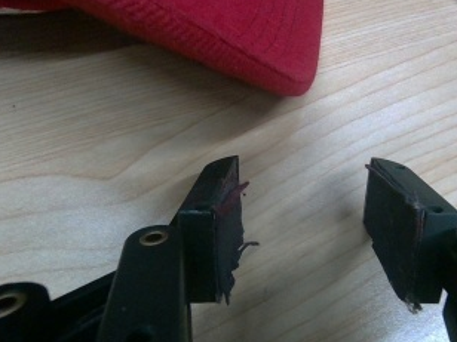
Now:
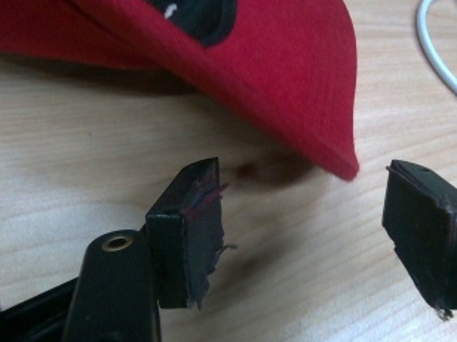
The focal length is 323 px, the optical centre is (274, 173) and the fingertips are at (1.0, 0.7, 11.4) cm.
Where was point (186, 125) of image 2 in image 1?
[121, 80]
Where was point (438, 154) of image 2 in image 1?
[437, 69]
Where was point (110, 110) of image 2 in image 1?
[36, 77]
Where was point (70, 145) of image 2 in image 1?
out of view
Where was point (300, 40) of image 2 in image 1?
out of view
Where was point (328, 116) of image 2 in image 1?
[284, 40]
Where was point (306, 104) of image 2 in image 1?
[254, 30]
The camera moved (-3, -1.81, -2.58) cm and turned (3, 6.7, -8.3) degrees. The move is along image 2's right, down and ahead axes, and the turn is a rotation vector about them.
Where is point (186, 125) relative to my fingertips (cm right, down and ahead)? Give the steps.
In image 1: (121, 80)
Lens distortion: small
Without the rotation = (121, 80) rotated by (-3, -6.7, 8.3) degrees = (90, 68)
Parallax in x = 90 - 186 = -96 px
Pixels from centre = 90 - 274 = -184 px
Depth = (focal length * move right - pixels from centre * move ahead) / parallax = (323 * (-3) - (-184) * (-2.58)) / (-96) = (-969 - 474.72) / (-96) = -1443.72 / (-96) = 15.0 cm
Right of the camera = (x - centre x) * depth / focal length = (186 - 274) * 15.0 / 323 = -4.1 cm
Down from the camera = (y - centre y) * depth / focal length = (125 - 173) * 15.0 / 323 = -2.2 cm
Offset = (right, down, depth) - fingertips = (-4.1, -2.2, 15.0) - (1.0, 0.7, 11.4) = (-5.1, -2.9, 3.6) cm
If I closed now, would that point be between the fingertips? no
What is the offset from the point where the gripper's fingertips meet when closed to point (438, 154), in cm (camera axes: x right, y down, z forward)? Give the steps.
In image 1: (437, 69)
Lens distortion: small
Without the rotation = (437, 69) rotated by (-3, -6.7, 8.3) degrees = (401, 112)
Parallax in y = 112 - 154 = -42 px
Pixels from centre = 112 - 173 = -61 px
Depth = (focal length * move down - pixels from centre * move ahead) / parallax = (323 * (-1.81) - (-61) * (-2.58)) / (-42) = (-584.63 - 157.38) / (-42) = -742.01 / (-42) = 17.7 cm
Right of the camera = (x - centre x) * depth / focal length = (438 - 274) * 17.7 / 323 = 9.0 cm
Down from the camera = (y - centre y) * depth / focal length = (154 - 173) * 17.7 / 323 = -1.0 cm
Offset = (right, down, depth) - fingertips = (9.0, -1.0, 17.7) - (1.0, 0.7, 11.4) = (8.0, -1.7, 6.3) cm
If I closed now, would that point be between the fingertips? no
